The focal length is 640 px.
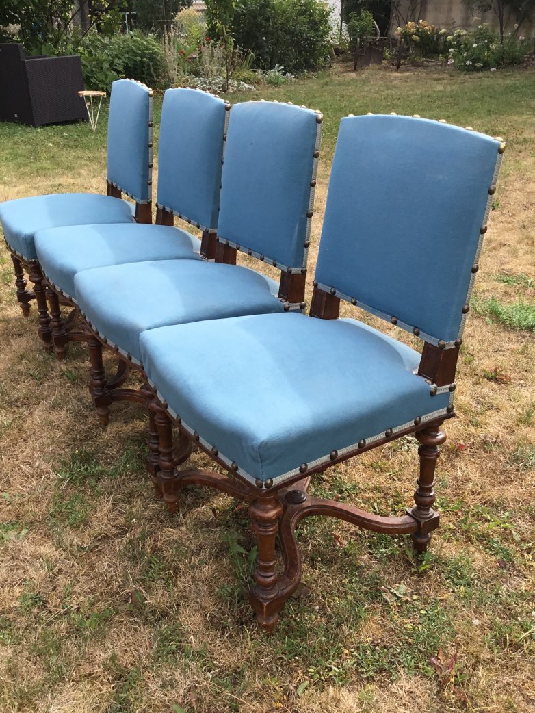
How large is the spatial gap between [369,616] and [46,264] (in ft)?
5.40

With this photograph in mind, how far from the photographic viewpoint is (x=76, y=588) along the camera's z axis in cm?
158

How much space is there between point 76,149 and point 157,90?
11.5 ft

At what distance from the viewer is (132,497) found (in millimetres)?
1897

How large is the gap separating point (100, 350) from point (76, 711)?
3.83 ft

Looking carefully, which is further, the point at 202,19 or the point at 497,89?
the point at 202,19

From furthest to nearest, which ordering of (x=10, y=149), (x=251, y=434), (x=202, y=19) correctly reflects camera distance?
(x=202, y=19), (x=10, y=149), (x=251, y=434)

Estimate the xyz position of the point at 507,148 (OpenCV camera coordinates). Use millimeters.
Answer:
(2199, -1897, 5952)

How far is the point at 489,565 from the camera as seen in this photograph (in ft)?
5.43

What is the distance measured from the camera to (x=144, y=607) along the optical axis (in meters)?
1.52

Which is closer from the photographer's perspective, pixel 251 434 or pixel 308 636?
pixel 251 434

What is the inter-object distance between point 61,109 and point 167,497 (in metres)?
7.01

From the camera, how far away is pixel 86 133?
7.17 m

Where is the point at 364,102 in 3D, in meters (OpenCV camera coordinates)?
(1.31, -3.44, 8.80)

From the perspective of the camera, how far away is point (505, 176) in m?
5.16

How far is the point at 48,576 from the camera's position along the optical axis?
1610 mm

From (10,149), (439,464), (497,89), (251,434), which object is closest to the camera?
(251,434)

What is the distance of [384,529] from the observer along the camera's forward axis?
5.34 feet

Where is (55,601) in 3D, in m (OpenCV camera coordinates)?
(-0.52, 0.60, 1.54)

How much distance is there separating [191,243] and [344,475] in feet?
3.46

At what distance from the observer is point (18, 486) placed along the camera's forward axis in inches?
76.4

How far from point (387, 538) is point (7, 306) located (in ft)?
7.46

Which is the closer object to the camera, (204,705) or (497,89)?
(204,705)
